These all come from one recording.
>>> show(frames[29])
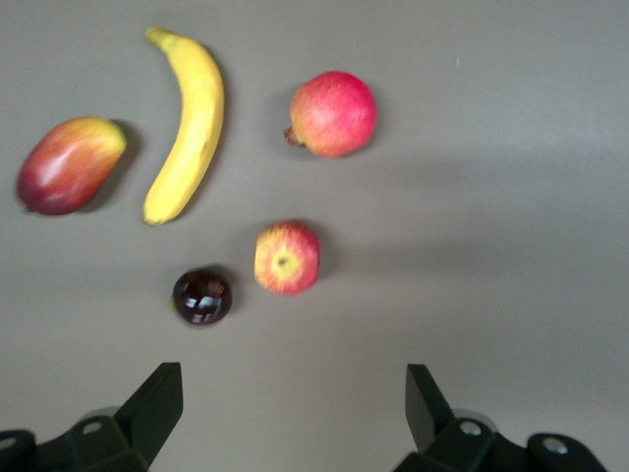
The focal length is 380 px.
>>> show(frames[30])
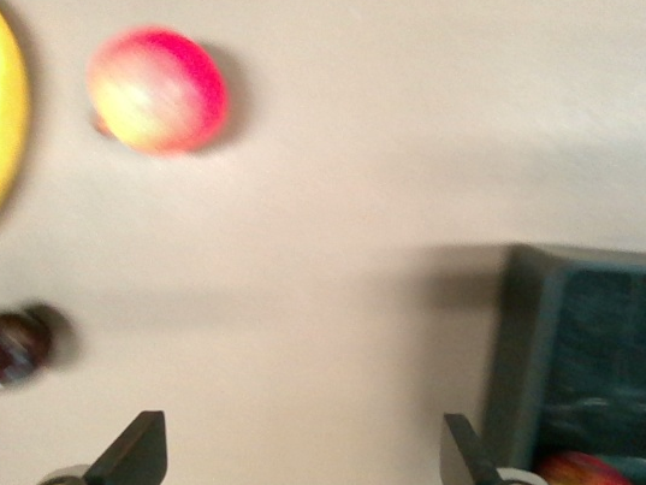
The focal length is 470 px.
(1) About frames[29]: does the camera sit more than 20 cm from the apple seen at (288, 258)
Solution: Yes
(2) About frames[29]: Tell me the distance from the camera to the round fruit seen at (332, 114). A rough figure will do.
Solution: It's roughly 32 cm from the lens.
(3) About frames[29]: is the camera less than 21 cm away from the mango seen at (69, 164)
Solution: No
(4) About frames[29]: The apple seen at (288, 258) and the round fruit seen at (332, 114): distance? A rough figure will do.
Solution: 13 cm or so.
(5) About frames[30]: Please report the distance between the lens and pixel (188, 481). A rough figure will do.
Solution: About 40 cm from the camera.
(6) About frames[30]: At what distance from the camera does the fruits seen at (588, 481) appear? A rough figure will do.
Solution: Close to 31 cm.
